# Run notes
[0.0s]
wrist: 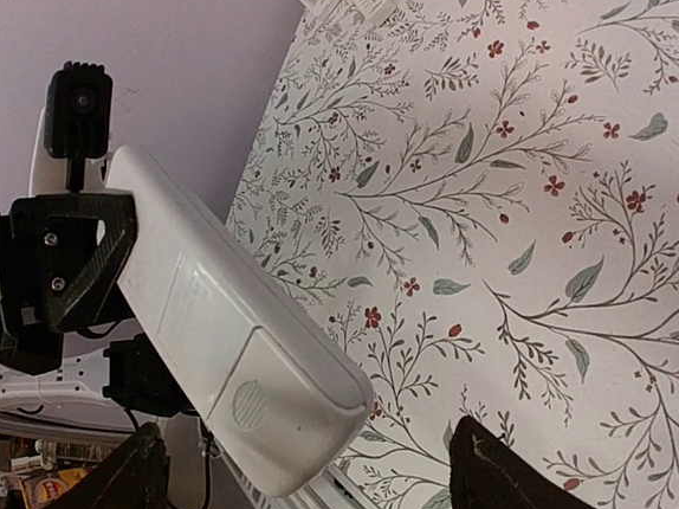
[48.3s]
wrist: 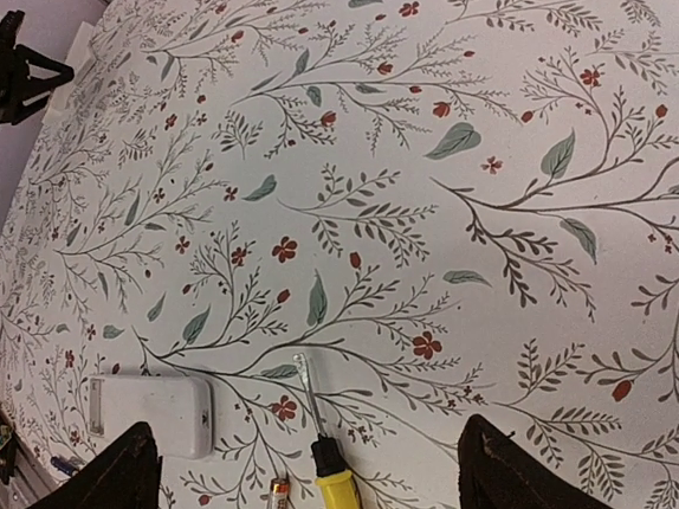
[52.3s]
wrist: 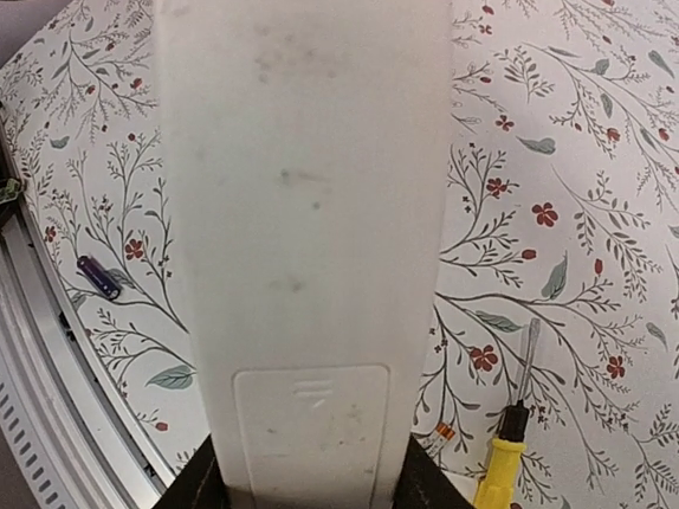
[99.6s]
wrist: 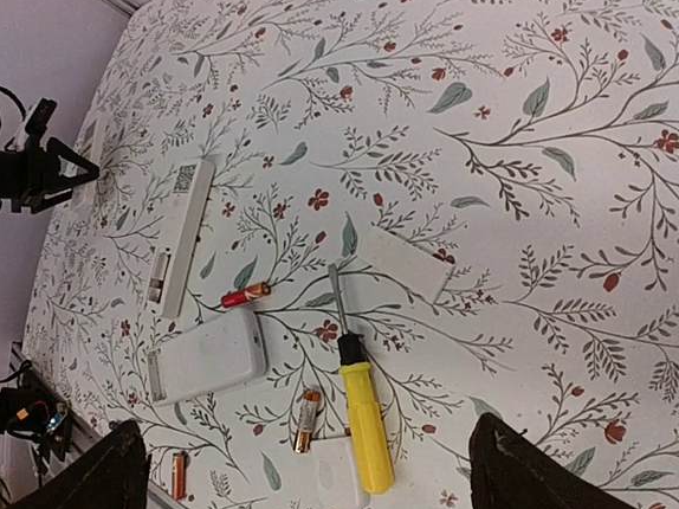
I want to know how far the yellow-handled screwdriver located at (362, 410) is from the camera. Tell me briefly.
Roughly 21.7 centimetres.
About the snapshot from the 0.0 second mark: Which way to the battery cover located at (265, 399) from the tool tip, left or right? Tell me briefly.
Confirmed: left.
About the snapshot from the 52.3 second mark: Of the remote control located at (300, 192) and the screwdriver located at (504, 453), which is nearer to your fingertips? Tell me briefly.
closer: the remote control
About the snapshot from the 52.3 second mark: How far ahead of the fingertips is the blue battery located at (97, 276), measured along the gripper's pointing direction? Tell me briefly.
Looks like 15.8 centimetres.
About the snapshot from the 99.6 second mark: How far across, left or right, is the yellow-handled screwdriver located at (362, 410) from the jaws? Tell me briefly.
Probably 3.4 centimetres to the right.
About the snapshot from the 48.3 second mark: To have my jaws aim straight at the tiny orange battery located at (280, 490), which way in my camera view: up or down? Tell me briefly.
Down.
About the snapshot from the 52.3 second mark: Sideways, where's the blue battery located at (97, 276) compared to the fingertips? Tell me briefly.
It's 14.3 centimetres to the left.
